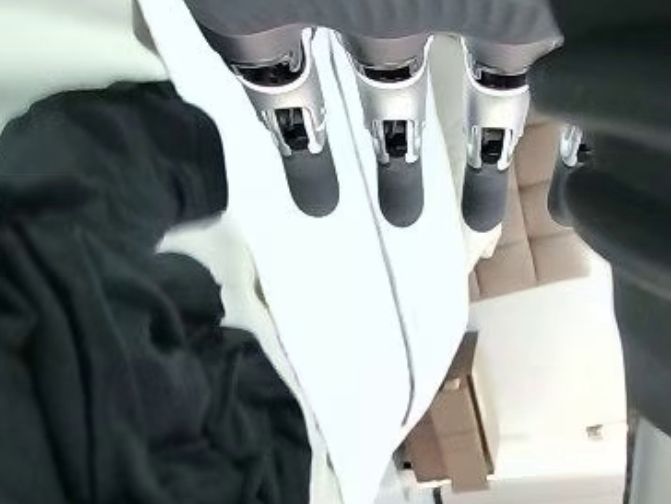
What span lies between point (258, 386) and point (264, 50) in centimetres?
33.7

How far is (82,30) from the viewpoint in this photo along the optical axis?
1.360 ft

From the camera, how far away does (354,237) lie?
0.789m

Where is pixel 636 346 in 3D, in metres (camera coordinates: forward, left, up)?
(0.059, -0.034, -0.010)

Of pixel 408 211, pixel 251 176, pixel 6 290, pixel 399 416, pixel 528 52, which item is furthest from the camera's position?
pixel 399 416

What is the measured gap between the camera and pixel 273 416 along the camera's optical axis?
424mm

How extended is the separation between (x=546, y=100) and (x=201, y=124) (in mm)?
400

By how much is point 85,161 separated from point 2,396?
5.32 inches

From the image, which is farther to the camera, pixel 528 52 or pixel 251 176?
pixel 251 176

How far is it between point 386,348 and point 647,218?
2.585 ft

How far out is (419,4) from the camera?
81 millimetres

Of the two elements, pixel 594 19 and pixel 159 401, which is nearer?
pixel 594 19

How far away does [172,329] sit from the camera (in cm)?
34.8

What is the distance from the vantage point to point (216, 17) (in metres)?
0.098

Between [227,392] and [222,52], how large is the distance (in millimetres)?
295

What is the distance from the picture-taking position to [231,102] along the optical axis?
0.552 m

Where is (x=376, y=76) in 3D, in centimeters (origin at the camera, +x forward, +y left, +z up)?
(13.9, -1.0, 3.9)

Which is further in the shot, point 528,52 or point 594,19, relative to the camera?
point 528,52

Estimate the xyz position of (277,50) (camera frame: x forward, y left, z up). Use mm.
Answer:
(118, 10, 36)

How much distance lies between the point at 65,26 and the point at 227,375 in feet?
0.752

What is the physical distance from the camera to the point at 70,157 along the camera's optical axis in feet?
1.093

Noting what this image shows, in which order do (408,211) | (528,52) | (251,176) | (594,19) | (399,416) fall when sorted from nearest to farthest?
1. (594,19)
2. (528,52)
3. (408,211)
4. (251,176)
5. (399,416)

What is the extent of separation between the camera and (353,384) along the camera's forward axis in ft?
2.173
